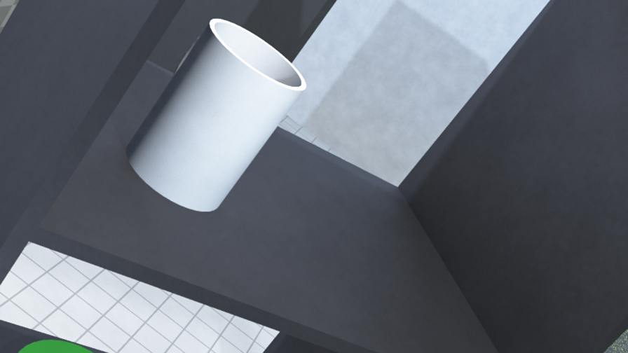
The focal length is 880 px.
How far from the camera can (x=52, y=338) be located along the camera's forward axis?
82.8 centimetres

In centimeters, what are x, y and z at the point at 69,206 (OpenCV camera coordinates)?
(-12.8, 1.6, 45.9)

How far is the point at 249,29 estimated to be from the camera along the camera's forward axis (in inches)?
91.05

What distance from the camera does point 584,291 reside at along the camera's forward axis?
0.621 meters

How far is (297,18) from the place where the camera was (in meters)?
2.279

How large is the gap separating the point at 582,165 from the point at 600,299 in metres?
0.111

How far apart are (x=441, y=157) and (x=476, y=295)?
0.153m

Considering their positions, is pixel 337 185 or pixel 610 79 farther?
pixel 337 185

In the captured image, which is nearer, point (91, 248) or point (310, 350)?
point (91, 248)

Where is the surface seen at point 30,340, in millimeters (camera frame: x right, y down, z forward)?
(-261, 151, 808)

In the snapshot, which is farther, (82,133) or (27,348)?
(27,348)

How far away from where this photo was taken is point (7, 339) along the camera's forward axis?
2.593 feet

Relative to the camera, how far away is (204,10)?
232.3cm

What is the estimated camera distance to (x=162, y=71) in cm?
70.1

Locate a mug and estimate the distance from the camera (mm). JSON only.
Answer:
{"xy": [214, 116], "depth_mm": 513}

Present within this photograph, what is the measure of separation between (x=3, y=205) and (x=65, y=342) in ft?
1.223

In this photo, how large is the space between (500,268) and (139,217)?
32.0 centimetres

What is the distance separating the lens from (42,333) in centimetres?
82.6
